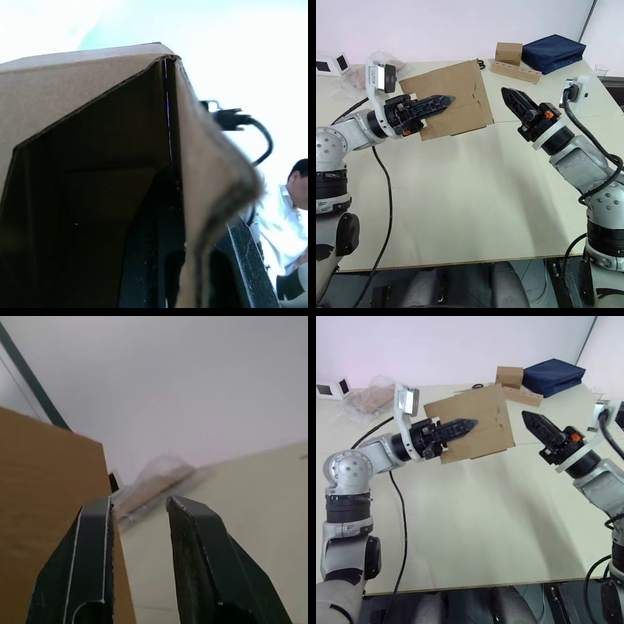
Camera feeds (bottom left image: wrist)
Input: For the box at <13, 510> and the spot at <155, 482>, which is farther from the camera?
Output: spot at <155, 482>
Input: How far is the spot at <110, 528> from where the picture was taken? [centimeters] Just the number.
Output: 7.4
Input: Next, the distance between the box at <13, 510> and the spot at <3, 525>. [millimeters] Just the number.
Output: 7
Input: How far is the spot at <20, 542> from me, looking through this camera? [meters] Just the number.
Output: 0.107
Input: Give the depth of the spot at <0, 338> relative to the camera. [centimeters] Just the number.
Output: 99.8
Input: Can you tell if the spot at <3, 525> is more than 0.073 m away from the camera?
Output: yes
